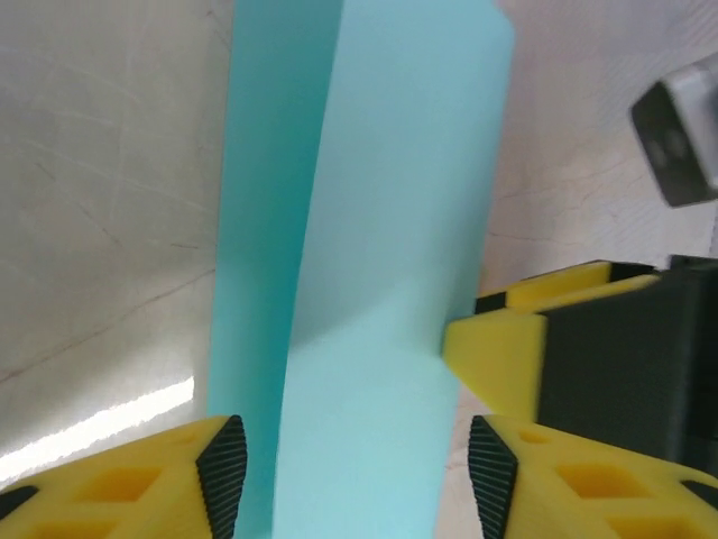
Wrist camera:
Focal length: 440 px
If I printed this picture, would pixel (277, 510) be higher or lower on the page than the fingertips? In the picture, pixel (277, 510) appears lower than the fingertips.
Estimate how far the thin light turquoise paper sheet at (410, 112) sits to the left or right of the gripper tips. Something like 14 millimeters to the right.
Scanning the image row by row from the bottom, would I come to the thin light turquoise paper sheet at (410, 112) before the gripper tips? No.
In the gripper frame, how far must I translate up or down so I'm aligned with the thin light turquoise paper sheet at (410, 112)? The thin light turquoise paper sheet at (410, 112) is 60 millimeters up.
